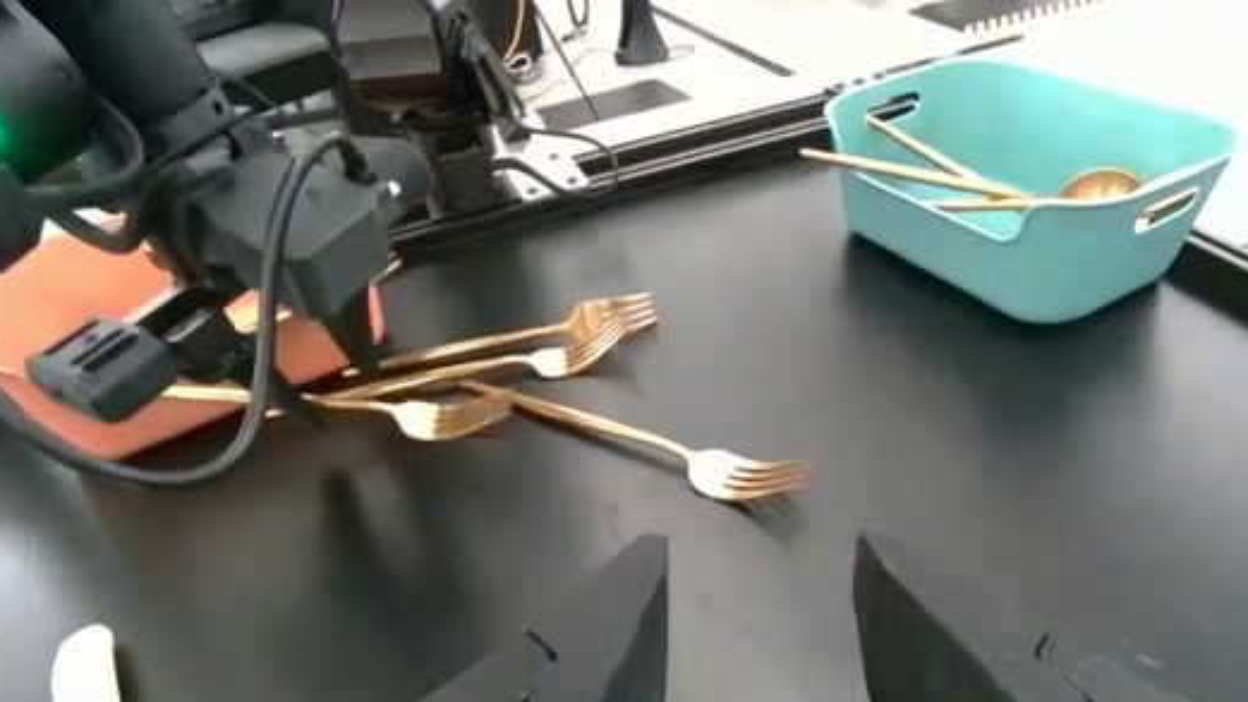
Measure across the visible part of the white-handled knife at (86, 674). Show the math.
Actual size ≈ 2.5 cm
Endpoints: (51, 679), (115, 671)
Apparent size = √((115 - 51)² + (679 - 671)²) = 64 px
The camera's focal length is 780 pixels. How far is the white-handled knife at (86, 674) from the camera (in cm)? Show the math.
Distance = focal length · actual size / apparent size = 780 · 2.5 / 64 = 30.5 cm
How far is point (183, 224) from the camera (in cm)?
29.9
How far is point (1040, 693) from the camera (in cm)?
6.3
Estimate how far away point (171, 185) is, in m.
0.292
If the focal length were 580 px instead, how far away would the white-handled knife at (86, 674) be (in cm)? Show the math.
Distance = focal length · actual size / apparent size = 580 · 2.5 / 64 = 22.7 cm
